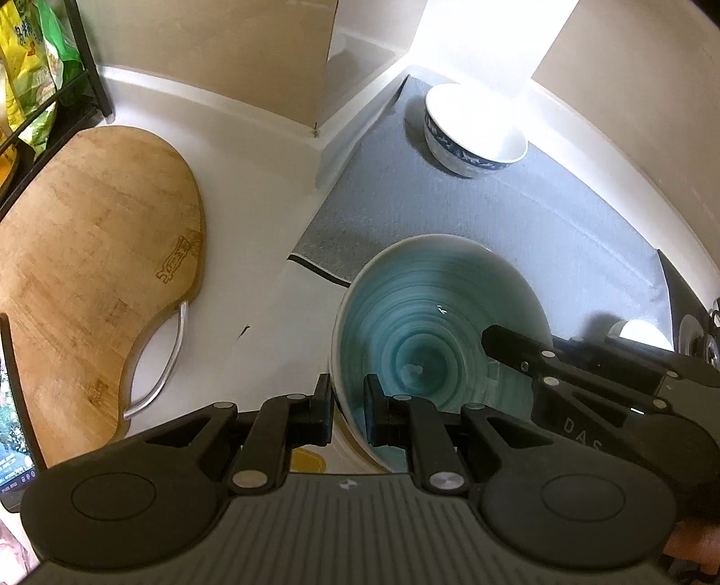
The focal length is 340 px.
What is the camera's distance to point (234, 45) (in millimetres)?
193

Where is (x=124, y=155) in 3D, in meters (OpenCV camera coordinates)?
(-0.226, -0.145, 0.254)

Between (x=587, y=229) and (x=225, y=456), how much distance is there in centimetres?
45.9

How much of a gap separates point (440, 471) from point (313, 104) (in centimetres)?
25.0

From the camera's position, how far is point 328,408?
0.344 ft

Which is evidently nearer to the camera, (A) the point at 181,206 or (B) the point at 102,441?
(B) the point at 102,441

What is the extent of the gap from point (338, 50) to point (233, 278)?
0.619 ft

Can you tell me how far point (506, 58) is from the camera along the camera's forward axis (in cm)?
28.3

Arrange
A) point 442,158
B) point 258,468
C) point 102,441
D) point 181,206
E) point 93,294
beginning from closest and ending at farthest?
point 258,468
point 102,441
point 93,294
point 181,206
point 442,158

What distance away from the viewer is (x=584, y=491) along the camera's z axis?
0.046 metres

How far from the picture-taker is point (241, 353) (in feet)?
0.751

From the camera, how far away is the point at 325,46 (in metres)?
0.172

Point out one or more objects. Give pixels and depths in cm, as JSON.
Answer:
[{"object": "teal swirled bowl", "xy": [432, 342], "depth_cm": 19.2}, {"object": "wooden cutting board", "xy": [85, 261], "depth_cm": 21.3}]

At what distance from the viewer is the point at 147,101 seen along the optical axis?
0.886 feet

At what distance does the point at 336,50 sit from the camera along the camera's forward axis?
0.184 metres

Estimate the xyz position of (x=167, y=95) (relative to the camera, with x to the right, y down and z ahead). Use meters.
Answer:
(-0.185, -0.208, 0.252)

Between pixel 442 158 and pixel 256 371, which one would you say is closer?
pixel 256 371

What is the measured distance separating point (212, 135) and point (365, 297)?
249mm
